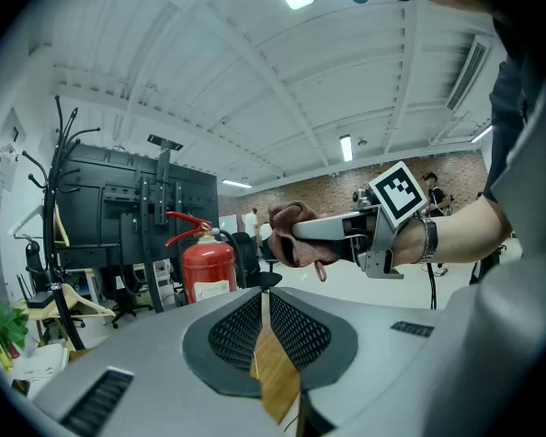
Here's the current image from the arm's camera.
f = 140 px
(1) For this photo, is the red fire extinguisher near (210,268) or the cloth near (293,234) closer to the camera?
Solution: the cloth
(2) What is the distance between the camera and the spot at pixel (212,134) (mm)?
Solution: about 2191 millimeters
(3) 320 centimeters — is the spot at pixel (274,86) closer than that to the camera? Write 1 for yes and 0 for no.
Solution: 1
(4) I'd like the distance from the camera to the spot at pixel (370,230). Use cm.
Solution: about 17.0 centimeters
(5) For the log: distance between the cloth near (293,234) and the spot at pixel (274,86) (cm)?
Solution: about 191.7 centimeters
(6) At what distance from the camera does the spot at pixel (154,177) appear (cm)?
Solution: about 72.4 centimeters
